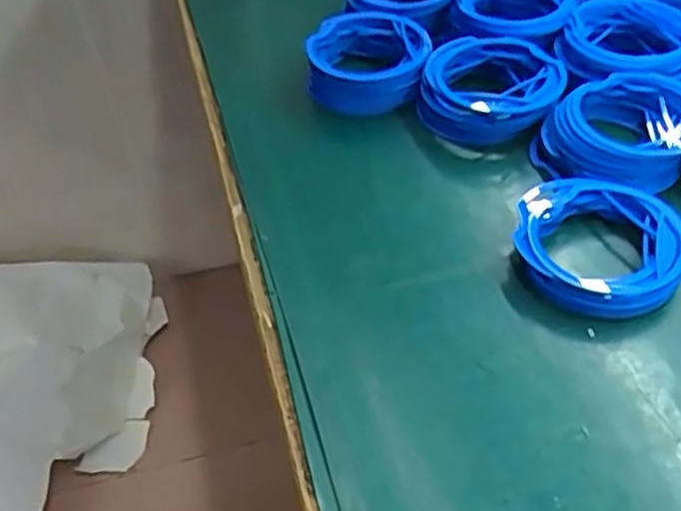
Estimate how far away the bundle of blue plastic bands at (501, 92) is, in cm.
56.6
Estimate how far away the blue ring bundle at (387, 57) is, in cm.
59.0
